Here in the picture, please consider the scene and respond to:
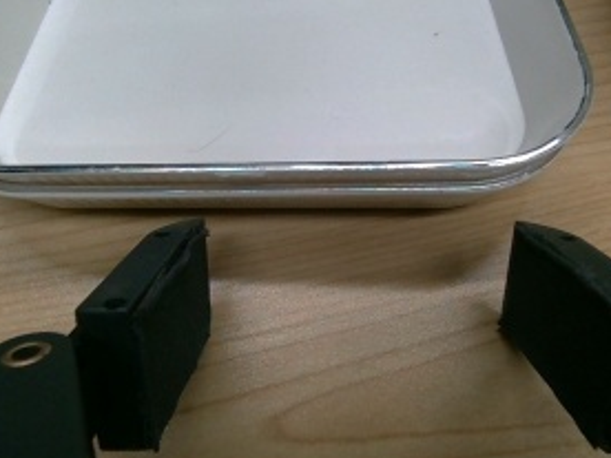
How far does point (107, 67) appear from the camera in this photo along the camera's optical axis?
139mm

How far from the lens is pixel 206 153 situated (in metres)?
0.124

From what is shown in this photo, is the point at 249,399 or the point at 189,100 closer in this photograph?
the point at 249,399

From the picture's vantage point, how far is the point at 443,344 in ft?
0.334

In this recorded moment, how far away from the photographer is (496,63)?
13.7 centimetres

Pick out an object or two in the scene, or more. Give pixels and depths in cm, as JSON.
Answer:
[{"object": "wooden table", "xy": [342, 401], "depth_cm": 9.6}, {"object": "white enamel tray", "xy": [253, 169], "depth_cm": 9.1}]

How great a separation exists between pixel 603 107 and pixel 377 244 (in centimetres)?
8.3

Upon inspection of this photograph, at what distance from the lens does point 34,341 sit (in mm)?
64

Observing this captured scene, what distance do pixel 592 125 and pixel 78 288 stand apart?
0.141 meters

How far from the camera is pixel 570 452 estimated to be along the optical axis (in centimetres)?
9.1

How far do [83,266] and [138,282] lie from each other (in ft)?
0.164

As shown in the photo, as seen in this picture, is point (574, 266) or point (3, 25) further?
point (3, 25)

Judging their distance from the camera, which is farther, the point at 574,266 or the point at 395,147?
the point at 395,147

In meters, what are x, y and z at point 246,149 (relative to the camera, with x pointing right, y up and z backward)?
(-0.015, 0.021, -0.124)

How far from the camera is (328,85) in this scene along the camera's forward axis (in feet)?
0.440

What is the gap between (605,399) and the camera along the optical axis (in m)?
0.065

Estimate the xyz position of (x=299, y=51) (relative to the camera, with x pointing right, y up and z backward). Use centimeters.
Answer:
(-0.2, 5.2, -14.1)

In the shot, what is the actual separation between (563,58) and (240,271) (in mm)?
92
